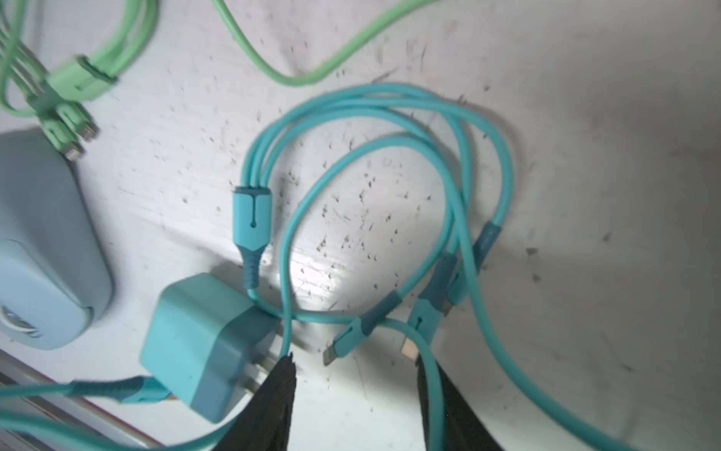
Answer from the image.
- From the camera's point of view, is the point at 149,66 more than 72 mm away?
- yep
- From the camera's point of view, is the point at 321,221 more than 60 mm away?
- yep
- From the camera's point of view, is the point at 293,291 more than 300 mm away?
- nope
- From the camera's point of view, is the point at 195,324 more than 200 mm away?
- nope
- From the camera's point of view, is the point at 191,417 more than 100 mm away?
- yep
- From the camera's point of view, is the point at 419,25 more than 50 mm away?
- yep
